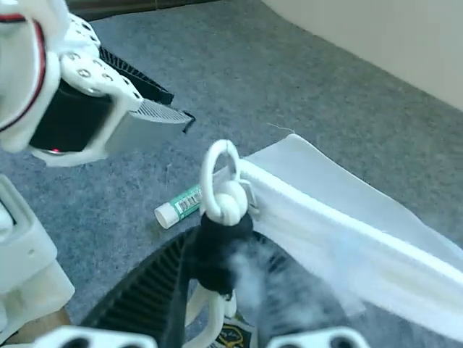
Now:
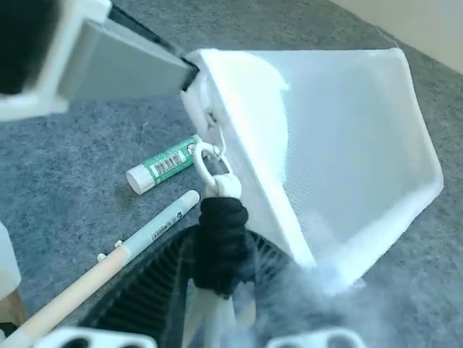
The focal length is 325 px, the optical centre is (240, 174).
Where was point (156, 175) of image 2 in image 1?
[180, 211]
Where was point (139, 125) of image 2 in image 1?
[164, 166]
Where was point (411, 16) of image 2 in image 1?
[407, 57]
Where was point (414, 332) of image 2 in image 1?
out of view
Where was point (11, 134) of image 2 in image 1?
[55, 177]
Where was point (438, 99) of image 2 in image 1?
[434, 134]
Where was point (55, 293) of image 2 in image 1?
hidden
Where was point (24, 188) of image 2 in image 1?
[69, 224]
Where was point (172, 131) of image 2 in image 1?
[193, 171]
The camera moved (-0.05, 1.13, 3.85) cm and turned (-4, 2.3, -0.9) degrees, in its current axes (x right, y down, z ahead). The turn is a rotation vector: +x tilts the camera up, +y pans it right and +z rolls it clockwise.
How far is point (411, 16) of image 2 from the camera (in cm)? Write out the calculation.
Match in image 1: (407, 57)
Lens distortion: small
With the camera's turn undone = (407, 57) rotated by (4, -2.3, 0.9) degrees = (397, 36)
Shift in y = 36 − 16 = 20 px
Pixels from centre = 36 − 174 = -138 px
Depth = (focal length × move down − pixels from centre × move ahead) / shift = (325 × 1.13 − (-138) × 3.85) / 20 = (367.25 − (-531.3)) / 20 = 898.55 / 20 = 44.9 cm
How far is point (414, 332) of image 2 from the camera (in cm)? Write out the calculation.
Match in image 1: out of view, so can't triangulate
Estimated depth ≈ 20.2 cm
